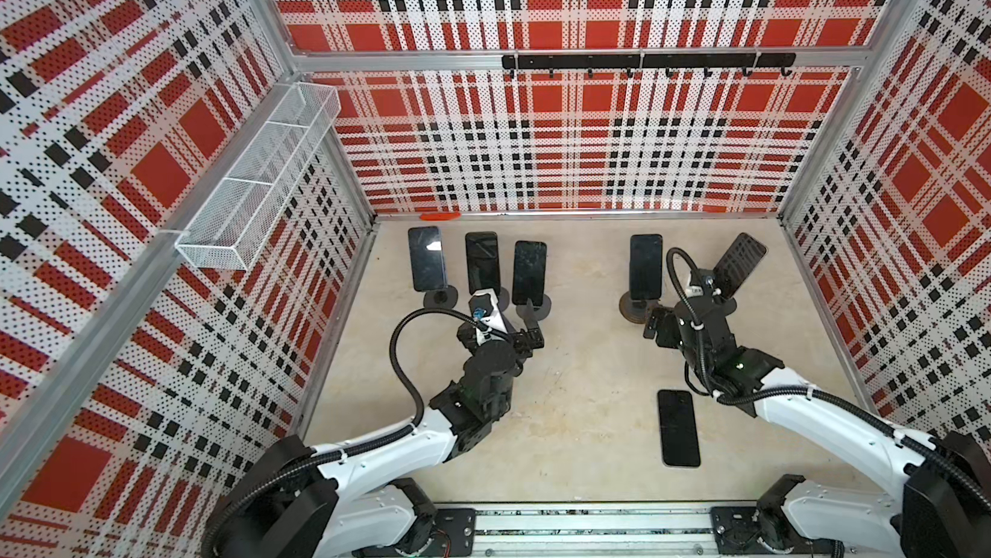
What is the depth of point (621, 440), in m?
0.86
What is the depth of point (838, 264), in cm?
106.1
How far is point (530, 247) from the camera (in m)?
0.96
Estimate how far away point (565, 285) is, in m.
1.09
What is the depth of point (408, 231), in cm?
99.1
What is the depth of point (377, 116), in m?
1.03
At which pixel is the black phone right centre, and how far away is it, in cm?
(639, 245), 93.8 cm
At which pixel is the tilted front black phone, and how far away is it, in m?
(679, 440), 0.843 m
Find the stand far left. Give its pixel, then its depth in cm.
(437, 301), 105.2 cm
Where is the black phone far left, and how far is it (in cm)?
(421, 238), 99.4 cm
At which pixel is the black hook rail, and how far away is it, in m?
(746, 61), 0.894 m
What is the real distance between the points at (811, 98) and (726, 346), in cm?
70.0
